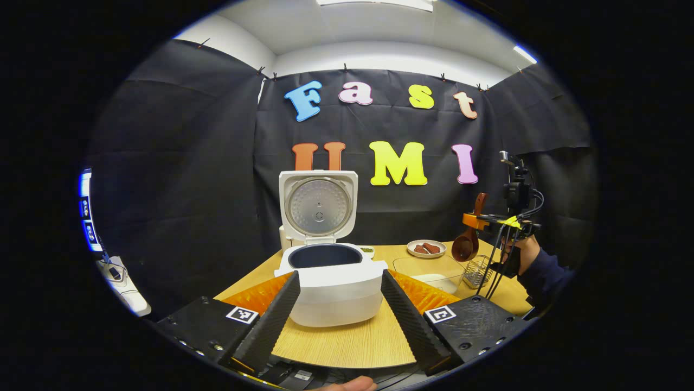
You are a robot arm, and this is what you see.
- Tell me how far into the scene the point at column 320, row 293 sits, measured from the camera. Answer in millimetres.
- 244 mm
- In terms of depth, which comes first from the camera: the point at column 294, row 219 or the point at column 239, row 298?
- the point at column 239, row 298
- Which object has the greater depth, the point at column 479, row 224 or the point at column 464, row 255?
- the point at column 464, row 255
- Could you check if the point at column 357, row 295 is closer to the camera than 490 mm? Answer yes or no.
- yes
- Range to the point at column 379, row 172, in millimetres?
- 921 mm
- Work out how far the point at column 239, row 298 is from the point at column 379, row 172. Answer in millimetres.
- 910 mm
